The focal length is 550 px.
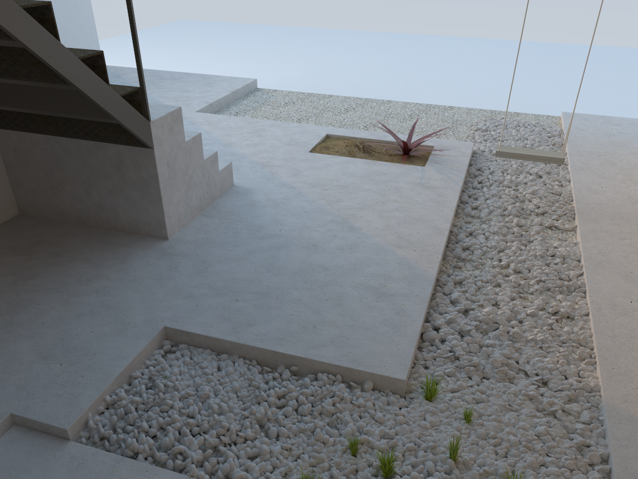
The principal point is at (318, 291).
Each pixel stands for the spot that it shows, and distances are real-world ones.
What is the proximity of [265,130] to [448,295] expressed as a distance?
9.68ft

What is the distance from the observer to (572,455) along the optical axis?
214 cm

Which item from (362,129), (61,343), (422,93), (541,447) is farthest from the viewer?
(422,93)

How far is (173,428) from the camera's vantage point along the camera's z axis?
2.21 m

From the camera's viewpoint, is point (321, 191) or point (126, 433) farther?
point (321, 191)

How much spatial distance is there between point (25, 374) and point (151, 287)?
2.58ft

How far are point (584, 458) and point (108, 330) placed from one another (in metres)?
2.18

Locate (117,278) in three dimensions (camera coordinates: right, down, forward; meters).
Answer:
(-1.12, -0.07, 3.05)

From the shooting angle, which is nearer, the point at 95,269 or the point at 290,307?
the point at 290,307

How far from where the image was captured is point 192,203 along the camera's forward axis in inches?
143

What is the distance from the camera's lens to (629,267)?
3.32 metres

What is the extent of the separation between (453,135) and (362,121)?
3.28ft

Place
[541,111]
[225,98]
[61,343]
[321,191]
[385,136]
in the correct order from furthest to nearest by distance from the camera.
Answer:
[541,111]
[225,98]
[385,136]
[321,191]
[61,343]

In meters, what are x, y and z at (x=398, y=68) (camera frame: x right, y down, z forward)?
(1.63, -4.57, 11.26)

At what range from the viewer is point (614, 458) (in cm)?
212

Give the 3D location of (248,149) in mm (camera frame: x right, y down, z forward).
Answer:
(-614, -1239, 4821)

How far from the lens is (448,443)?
7.12 ft

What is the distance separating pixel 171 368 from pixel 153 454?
49cm

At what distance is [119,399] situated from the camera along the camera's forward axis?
233cm

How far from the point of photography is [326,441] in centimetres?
218

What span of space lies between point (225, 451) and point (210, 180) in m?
2.22

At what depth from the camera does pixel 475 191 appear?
428 centimetres

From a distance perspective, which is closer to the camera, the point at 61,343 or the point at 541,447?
the point at 541,447
